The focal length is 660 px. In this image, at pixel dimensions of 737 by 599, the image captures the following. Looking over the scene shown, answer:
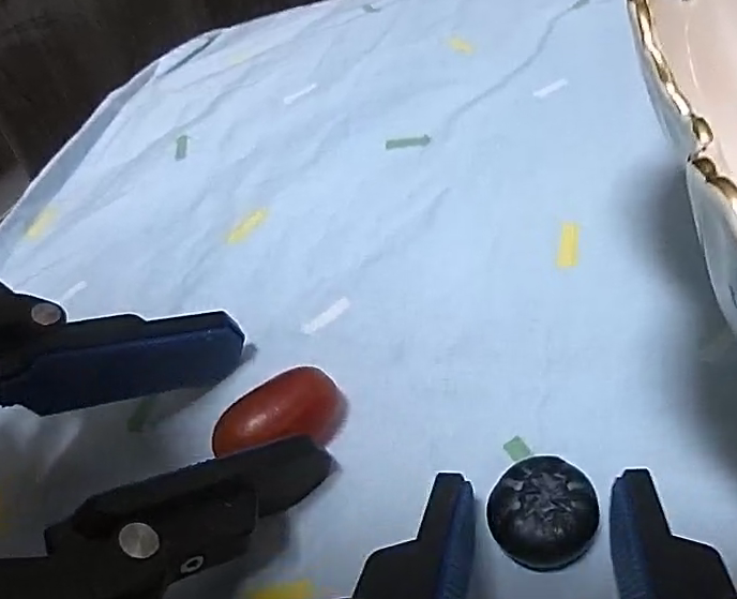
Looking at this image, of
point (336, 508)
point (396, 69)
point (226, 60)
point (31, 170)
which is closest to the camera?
point (336, 508)

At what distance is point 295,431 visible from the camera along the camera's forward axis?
5.49 inches

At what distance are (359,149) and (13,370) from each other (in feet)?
0.43

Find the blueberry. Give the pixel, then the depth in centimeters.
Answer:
(544, 510), 11.2 centimeters

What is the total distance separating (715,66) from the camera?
12.6 centimetres

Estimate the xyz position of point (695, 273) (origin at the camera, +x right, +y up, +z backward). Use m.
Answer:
(0.080, 0.007, -0.148)

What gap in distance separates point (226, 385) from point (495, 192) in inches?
3.58

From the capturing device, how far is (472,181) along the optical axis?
0.19m

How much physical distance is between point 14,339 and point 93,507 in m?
0.05

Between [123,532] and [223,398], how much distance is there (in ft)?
0.20

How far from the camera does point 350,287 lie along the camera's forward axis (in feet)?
0.57

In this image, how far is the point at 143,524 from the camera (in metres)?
0.10

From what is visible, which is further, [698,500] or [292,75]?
[292,75]

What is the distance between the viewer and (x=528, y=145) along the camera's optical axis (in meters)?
0.20

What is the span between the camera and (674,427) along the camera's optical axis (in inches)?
4.90

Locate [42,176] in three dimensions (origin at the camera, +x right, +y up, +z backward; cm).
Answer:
(-14.2, 5.1, -25.6)

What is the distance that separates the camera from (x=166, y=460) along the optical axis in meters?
0.15

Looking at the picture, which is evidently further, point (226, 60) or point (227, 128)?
point (226, 60)
